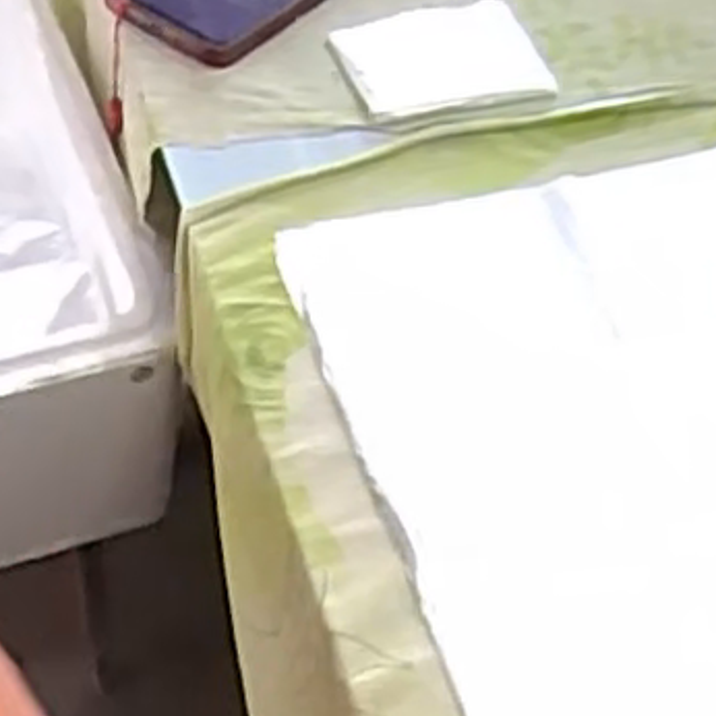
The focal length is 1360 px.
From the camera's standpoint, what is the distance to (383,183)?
56.0 centimetres

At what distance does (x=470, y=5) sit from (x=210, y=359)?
0.763ft

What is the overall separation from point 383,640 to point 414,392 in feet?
0.318

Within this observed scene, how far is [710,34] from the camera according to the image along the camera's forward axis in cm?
62.9

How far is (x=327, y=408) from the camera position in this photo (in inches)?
19.39

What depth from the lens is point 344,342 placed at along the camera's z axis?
1.659 feet

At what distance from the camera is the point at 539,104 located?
0.590 m

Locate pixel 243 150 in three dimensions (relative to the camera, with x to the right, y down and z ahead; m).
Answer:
(-0.049, -0.088, 0.573)

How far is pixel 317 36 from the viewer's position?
627 mm

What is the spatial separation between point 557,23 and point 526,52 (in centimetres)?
3.9

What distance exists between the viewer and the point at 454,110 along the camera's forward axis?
1.915 ft

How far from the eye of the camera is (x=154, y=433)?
2.105 ft

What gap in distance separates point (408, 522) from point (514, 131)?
0.199m

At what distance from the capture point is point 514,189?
0.554 meters

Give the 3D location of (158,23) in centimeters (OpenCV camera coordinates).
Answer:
(-9.3, -15.5, 61.8)

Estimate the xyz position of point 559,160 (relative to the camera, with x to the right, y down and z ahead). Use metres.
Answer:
(0.085, -0.083, 0.570)
